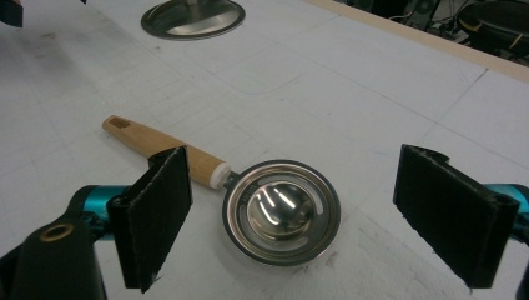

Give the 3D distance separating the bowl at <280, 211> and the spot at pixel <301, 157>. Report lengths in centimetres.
5.7 cm.
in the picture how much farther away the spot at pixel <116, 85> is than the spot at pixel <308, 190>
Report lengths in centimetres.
10.0 cm.
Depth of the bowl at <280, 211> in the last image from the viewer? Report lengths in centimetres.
17.2 cm.
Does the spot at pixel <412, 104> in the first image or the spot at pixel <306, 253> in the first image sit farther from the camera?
The spot at pixel <412, 104> in the first image.
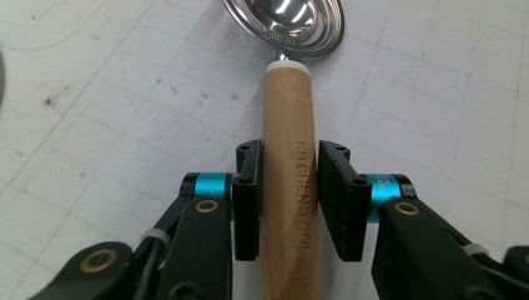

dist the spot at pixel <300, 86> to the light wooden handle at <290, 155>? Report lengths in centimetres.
2.7 cm.
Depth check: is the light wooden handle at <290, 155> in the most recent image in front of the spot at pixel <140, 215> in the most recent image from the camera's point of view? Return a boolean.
True
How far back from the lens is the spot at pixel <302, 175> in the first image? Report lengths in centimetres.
18.4 cm.
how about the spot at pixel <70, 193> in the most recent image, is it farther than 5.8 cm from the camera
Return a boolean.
True
